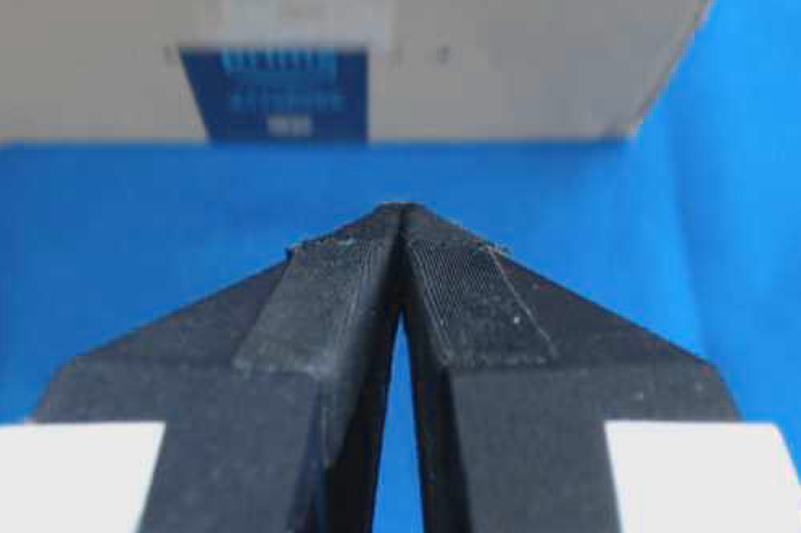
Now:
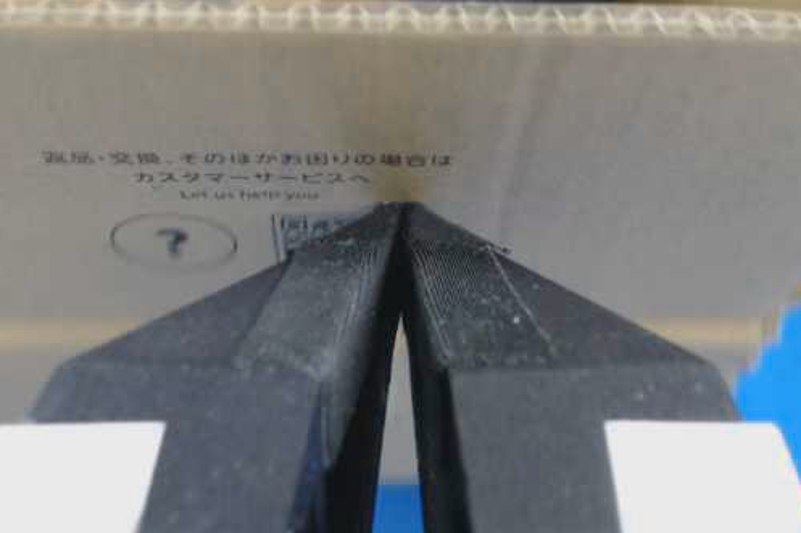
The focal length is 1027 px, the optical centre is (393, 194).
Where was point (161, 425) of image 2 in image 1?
on the gripper
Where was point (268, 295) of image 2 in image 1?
on the gripper
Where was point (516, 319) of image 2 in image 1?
on the gripper
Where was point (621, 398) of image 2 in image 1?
on the gripper
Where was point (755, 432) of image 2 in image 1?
on the gripper
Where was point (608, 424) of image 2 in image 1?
on the gripper
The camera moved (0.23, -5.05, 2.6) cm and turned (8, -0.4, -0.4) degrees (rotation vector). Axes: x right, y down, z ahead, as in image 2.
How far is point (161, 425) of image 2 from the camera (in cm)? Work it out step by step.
Match in image 1: it moves with the camera, so can't triangulate
Depth ≈ 7.2 cm
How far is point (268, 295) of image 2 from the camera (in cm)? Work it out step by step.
Match in image 1: it moves with the camera, so can't triangulate
Depth ≈ 10.2 cm
